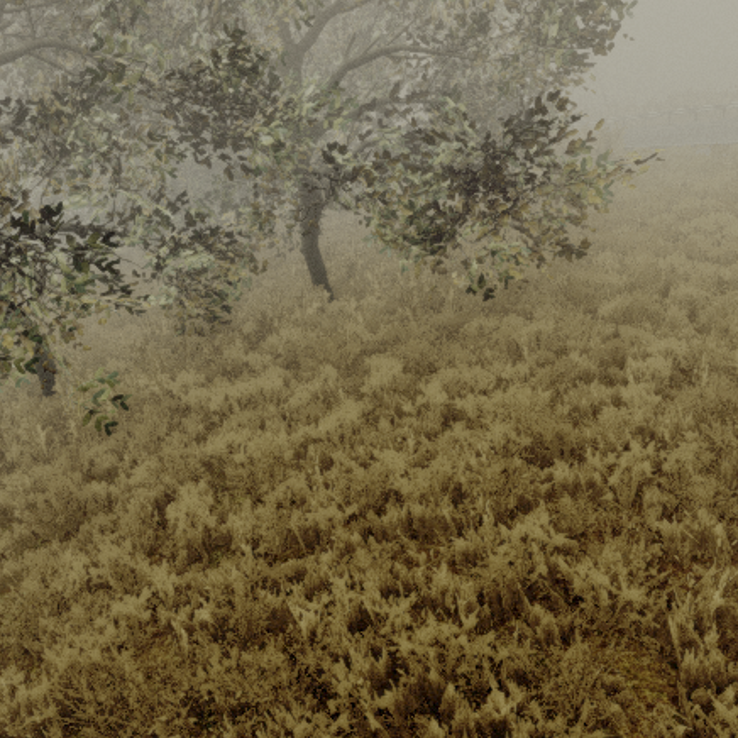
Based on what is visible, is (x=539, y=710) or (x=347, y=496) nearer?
(x=539, y=710)

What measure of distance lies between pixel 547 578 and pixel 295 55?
33.6 ft

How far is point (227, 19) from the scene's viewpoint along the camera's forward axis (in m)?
8.10

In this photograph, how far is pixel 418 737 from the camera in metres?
3.67

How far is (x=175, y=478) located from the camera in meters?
6.50

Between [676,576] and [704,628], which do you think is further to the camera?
[676,576]

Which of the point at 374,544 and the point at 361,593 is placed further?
the point at 374,544

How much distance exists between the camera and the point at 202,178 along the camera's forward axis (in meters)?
22.5

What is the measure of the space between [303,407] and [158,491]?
2379mm

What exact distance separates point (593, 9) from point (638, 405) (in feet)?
20.1

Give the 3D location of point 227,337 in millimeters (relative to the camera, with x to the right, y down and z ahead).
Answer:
(-2614, -579, 9721)

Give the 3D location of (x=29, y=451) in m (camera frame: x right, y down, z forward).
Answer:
(-5.00, 1.20, 7.61)

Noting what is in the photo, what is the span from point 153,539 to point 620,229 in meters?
12.2

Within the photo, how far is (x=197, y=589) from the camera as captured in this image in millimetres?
4801

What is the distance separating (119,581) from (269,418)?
9.86 feet

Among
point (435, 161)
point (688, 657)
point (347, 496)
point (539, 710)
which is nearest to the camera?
point (539, 710)

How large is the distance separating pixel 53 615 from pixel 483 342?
6.51 metres

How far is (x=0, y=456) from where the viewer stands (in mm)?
8232

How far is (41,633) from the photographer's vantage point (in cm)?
469

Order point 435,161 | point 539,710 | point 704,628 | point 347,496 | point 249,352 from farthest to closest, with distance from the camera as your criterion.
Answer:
point 249,352, point 435,161, point 347,496, point 704,628, point 539,710

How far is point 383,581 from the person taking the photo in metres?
4.54

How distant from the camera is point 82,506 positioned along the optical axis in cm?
625

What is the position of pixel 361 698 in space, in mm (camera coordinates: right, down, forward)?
(-70, 2276, 3852)
